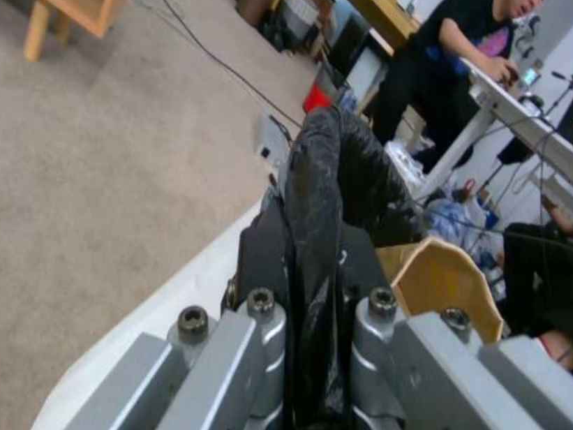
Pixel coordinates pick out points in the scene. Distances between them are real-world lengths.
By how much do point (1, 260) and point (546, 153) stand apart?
1.983 meters

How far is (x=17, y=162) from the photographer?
25.57 inches

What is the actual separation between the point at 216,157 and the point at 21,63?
56.9 centimetres

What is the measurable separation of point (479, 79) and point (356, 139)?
191.4cm

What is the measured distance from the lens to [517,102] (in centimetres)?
163.5

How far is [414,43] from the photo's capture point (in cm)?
209.9

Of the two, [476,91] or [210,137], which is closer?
[210,137]

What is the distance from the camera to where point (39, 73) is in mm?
836

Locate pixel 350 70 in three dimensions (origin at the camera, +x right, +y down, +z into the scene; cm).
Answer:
(59.3, -100.2, 320.4)

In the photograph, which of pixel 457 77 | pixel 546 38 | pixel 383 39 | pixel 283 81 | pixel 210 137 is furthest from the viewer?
pixel 546 38

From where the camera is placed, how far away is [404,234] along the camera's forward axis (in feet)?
0.733

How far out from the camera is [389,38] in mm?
3186

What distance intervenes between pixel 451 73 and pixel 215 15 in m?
1.506

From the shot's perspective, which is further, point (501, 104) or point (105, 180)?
point (501, 104)

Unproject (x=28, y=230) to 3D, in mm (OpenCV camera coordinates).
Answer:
(-464, 20, 587)

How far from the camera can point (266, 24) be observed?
9.059 ft

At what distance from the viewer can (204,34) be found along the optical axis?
6.181ft

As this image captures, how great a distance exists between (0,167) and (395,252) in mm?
741

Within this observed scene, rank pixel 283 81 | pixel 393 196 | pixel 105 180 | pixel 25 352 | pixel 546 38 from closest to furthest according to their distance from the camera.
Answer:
pixel 393 196 → pixel 25 352 → pixel 105 180 → pixel 283 81 → pixel 546 38

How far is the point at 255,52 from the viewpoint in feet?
7.661

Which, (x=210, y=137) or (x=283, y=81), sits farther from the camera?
(x=283, y=81)

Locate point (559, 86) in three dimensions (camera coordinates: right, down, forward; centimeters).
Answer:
(268.1, -94.4, 350.2)

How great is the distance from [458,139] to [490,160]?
5.598 ft
